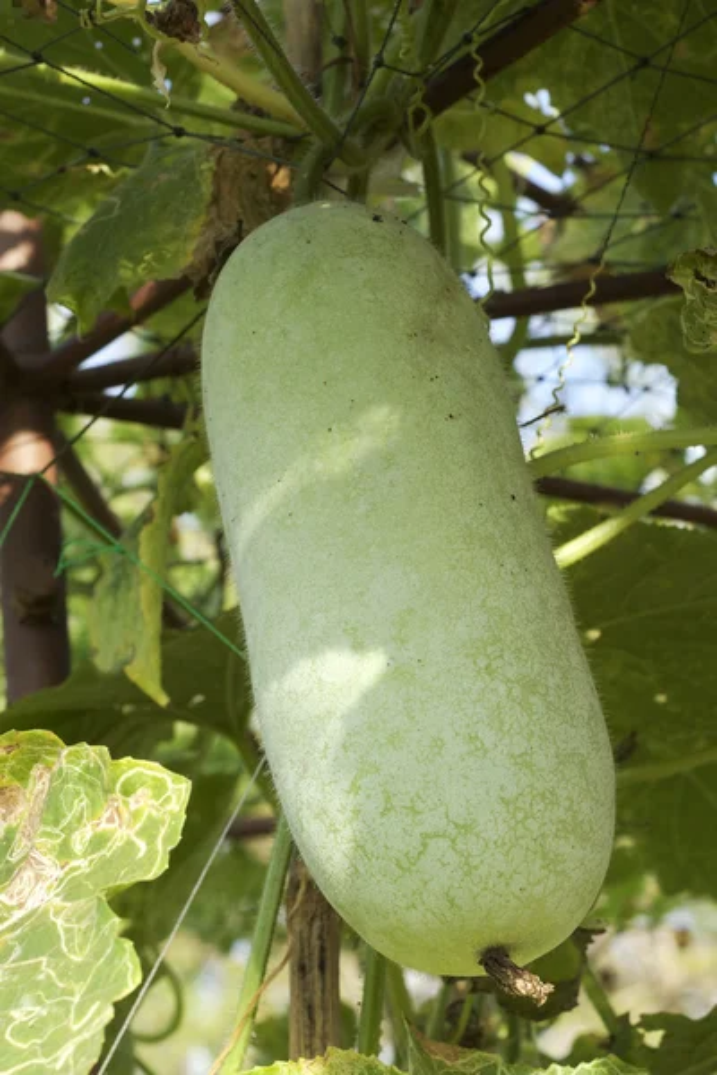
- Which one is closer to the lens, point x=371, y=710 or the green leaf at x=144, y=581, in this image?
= point x=371, y=710
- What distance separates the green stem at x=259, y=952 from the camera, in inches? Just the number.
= 40.6
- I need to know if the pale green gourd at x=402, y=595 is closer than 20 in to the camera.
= No
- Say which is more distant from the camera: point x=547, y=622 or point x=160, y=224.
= point x=160, y=224
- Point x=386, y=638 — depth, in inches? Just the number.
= 35.8
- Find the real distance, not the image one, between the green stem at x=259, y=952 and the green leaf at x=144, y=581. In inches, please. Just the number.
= 10.0
